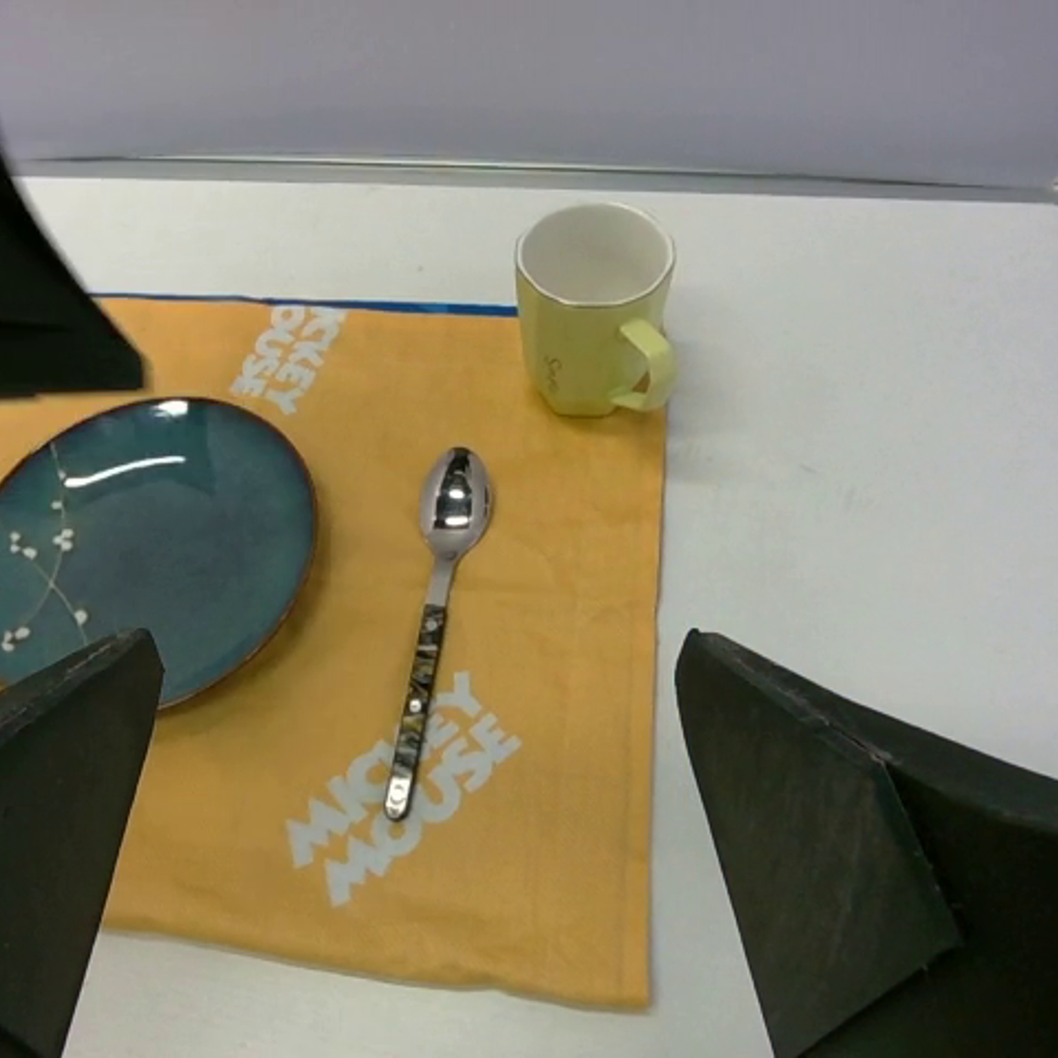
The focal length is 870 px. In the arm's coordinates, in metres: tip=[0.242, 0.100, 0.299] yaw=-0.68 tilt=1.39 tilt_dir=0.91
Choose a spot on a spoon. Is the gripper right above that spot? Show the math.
Spoon: pixel (455, 508)
Going straight down, the gripper lands at: (487, 891)
Offset right in the image ≈ -0.011 m
Offset up in the image ≈ 0.201 m
Image right, in the arm's axes = (cos(yaw), sin(yaw)) = (cos(-0.68), sin(-0.68)) = (0.778, -0.629)
Image up, in the arm's axes = (-sin(yaw), cos(yaw)) = (0.629, 0.778)
Move = offset right × image right + offset up × image up = -0.011 × (0.778, -0.629) + 0.201 × (0.629, 0.778) = (0.118, 0.163) m
New position = tip + move = (0.242, 0.100) + (0.118, 0.163) = (0.360, 0.263) m
Length of the move = √(0.118² + 0.163²) = 0.201 m
Lined up (within 0.02 m)? 0.201 ≥ 0.02, so no
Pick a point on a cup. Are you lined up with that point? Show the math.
Cup: pixel (591, 263)
Going straight down, the gripper lands at: (487, 891)
Offset right in the image ≈ 0.074 m
Offset up in the image ≈ 0.321 m
Image right, in the arm's axes = (cos(yaw), sin(yaw)) = (cos(-0.68), sin(-0.68)) = (0.778, -0.629)
Image up, in the arm's axes = (-sin(yaw), cos(yaw)) = (0.629, 0.778)
Move = offset right × image right + offset up × image up = 0.074 × (0.778, -0.629) + 0.321 × (0.629, 0.778) = (0.259, 0.203) m
New position = tip + move = (0.242, 0.100) + (0.259, 0.203) = (0.501, 0.303) m
Length of the move = √(0.259² + 0.203²) = 0.329 m
Lined up (within 0.02 m)? 0.329 ≥ 0.02, so no
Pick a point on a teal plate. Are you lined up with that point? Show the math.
Teal plate: pixel (162, 516)
Going straight down, the gripper lands at: (487, 891)
Offset right in the image ≈ -0.190 m
Offset up in the image ≈ 0.213 m
Image right, in the arm's axes = (cos(yaw), sin(yaw)) = (cos(-0.68), sin(-0.68)) = (0.778, -0.629)
Image up, in the arm's axes = (-sin(yaw), cos(yaw)) = (0.629, 0.778)
Move = offset right × image right + offset up × image up = -0.190 × (0.778, -0.629) + 0.213 × (0.629, 0.778) = (-0.014, 0.285) m
New position = tip + move = (0.242, 0.100) + (-0.014, 0.285) = (0.228, 0.385) m
Length of the move = √((-0.014)² + 0.285²) = 0.285 m
Lined up (within 0.02 m)? 0.285 ≥ 0.02, so no
